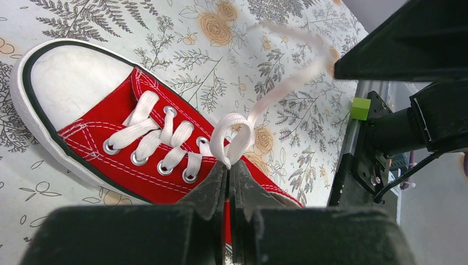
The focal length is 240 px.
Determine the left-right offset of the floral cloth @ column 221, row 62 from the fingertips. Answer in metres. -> Just about 0.013m left.
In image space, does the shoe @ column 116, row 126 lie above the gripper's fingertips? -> Yes.
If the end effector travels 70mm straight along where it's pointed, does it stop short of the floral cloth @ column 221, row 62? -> yes
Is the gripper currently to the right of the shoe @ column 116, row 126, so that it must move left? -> yes
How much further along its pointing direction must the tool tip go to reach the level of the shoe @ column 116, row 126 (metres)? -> Around 0.012m to go.
